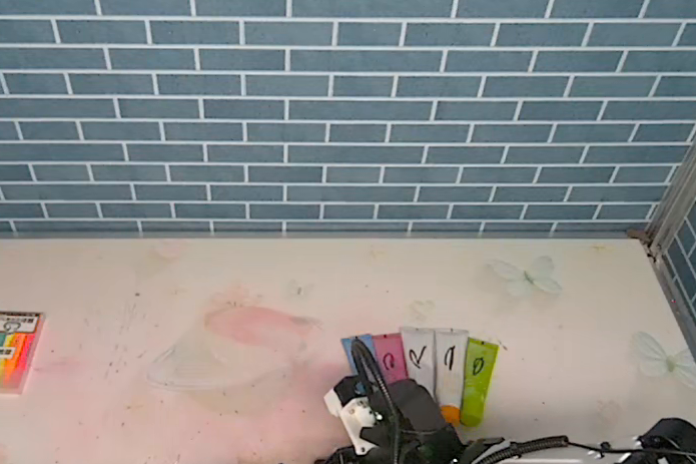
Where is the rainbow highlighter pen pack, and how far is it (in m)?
(0, 349), 1.069 m
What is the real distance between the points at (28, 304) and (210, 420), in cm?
35.2
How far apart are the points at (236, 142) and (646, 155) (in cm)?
63.8
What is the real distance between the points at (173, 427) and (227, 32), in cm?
53.7
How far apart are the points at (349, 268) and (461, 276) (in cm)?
18.2
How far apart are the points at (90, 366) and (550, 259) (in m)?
0.75
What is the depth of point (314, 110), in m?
1.08
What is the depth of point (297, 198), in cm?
121.8
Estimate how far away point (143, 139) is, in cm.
111.9
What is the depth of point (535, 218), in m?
1.26
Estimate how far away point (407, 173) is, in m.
1.17
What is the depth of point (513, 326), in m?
1.13
